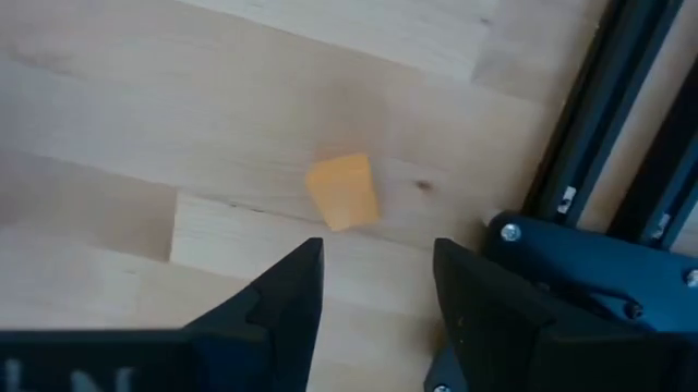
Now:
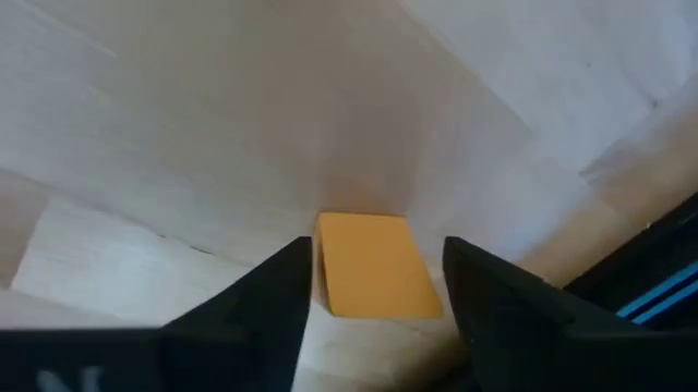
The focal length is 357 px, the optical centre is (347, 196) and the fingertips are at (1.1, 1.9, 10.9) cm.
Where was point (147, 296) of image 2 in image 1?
[238, 254]
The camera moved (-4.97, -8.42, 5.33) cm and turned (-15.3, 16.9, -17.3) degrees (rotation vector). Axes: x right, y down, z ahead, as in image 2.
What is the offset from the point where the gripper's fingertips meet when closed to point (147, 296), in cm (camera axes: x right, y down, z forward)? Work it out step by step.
Same point in image 1: (238, 254)
Lens distortion: small
With the camera's turn undone = (238, 254) rotated by (15.3, -16.9, 17.3) degrees = (108, 102)
Shift in y = 102 - 296 = -194 px
Pixels from centre = 102 - 196 = -94 px
Depth = (focal length · move down - pixels from centre · move ahead) / shift = (357 · (-8.42) - (-94) · 5.33) / (-194) = (-3005.94 - (-501.02)) / (-194) = -2504.92 / (-194) = 12.9 cm
Right of the camera = (x - centre x) · depth / focal length = (147 - 347) · 12.9 / 357 = -7.2 cm
Down from the camera = (y - centre y) · depth / focal length = (296 - 196) · 12.9 / 357 = 3.6 cm
From the fingertips = (right, down, depth) - fingertips = (-7.2, 3.6, 12.9) - (1.1, 1.9, 10.9) = (-8.3, 1.7, 2.0) cm
Is that point where the fingertips would close? no
